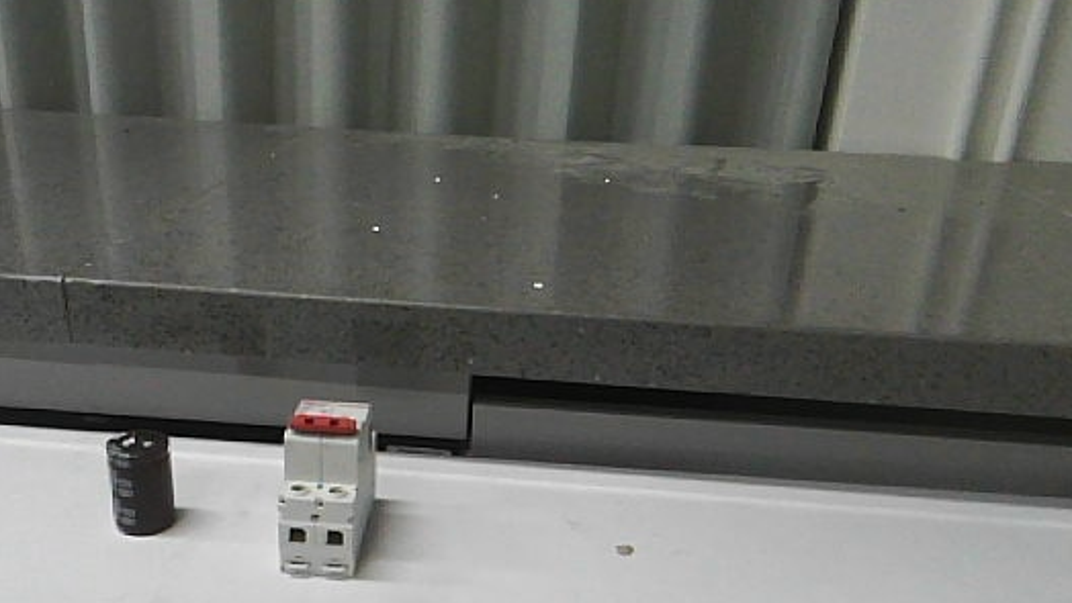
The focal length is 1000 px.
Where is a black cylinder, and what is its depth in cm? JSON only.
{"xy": [140, 485], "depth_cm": 49.0}
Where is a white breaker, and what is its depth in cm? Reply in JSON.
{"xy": [326, 493], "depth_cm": 46.5}
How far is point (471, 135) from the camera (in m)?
1.09
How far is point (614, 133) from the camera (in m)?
1.08
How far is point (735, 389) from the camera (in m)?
0.55
